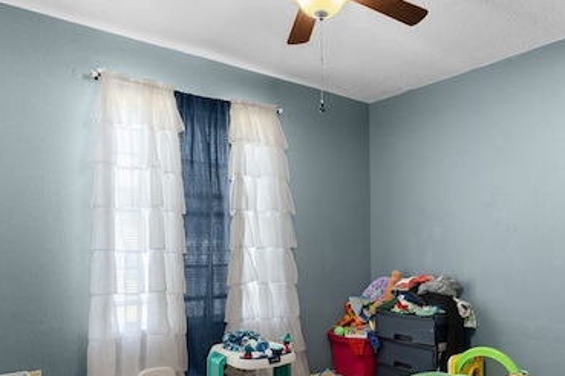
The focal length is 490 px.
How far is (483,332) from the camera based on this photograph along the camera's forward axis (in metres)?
3.49

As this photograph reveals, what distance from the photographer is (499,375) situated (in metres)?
3.36

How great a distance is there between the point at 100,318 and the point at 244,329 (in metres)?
1.06

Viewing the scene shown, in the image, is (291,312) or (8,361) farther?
(291,312)

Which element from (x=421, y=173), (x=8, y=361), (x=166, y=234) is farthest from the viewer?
(x=421, y=173)

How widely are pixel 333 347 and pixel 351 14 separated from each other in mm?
2707

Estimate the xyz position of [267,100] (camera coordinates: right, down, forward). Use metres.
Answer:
(-0.11, -0.70, 4.09)

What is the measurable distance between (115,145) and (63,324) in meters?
1.16

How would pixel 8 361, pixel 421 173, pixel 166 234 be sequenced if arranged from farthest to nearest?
1. pixel 421 173
2. pixel 166 234
3. pixel 8 361

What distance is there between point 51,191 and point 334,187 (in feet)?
7.51

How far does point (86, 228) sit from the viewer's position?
10.4 feet

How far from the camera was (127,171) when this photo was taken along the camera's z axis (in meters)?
3.30

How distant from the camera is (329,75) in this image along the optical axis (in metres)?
4.08

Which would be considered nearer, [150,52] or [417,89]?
[150,52]

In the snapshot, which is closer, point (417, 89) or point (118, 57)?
point (118, 57)

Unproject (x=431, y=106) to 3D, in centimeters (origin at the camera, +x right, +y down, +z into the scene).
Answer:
(127, -69, 415)

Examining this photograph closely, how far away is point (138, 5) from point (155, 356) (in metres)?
2.17

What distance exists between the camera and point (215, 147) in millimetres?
3691

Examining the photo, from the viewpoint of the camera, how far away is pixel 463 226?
377 cm

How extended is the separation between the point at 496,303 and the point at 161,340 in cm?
242

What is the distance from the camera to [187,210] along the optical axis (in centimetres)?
352

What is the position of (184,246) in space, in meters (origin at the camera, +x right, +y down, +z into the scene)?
(-0.67, 0.42, 3.40)

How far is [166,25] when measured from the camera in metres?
3.26
